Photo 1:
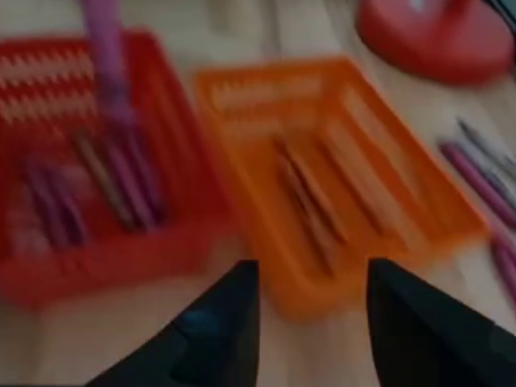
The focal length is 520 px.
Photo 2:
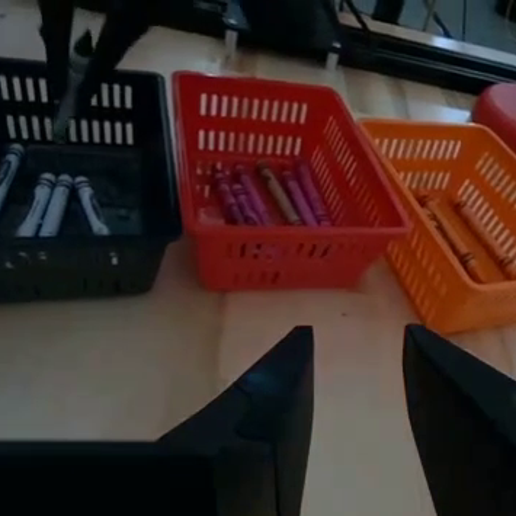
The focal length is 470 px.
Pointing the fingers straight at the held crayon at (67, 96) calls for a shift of 13.8 cm to the left and 5.2 cm up.
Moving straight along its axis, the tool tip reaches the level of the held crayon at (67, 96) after 15.7 cm.
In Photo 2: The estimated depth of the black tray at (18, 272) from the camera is 19.8 cm.
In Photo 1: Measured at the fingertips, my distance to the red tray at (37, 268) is 14.0 cm.
